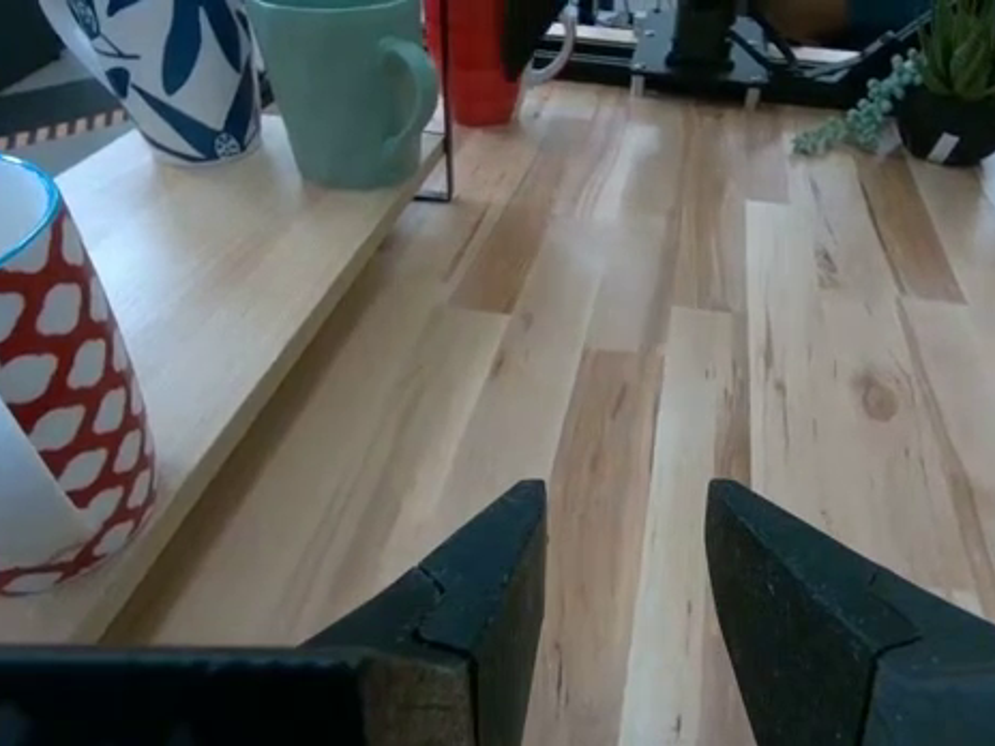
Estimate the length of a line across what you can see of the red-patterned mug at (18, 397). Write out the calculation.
Real span ~ 11.9 cm
Opposite edges: (18, 161), (18, 592)
Span in pixels = 592 - 161 = 431 px
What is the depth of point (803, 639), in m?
0.073
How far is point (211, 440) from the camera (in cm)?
25.1
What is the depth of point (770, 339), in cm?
38.4
